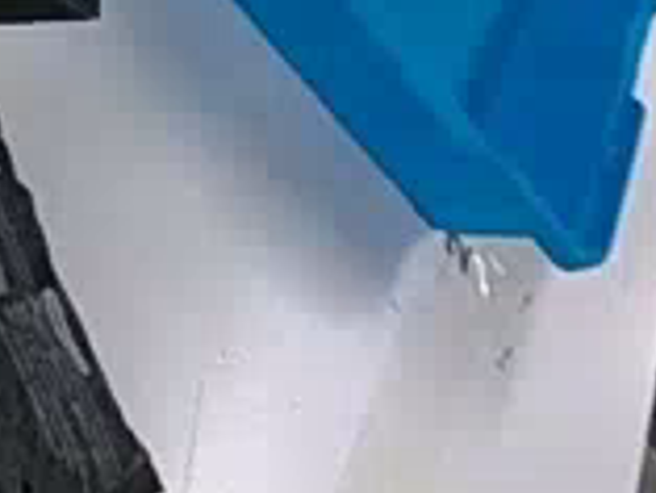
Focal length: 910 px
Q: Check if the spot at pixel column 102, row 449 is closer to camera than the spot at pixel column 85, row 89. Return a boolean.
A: True
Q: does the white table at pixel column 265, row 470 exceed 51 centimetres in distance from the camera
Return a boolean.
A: False
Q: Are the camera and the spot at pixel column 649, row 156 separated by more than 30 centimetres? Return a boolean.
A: True
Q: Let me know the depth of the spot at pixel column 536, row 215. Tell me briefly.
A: Approximately 34.0 centimetres.
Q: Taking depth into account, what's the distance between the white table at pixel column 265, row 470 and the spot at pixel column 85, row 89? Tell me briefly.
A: Straight line: 13.9 centimetres.
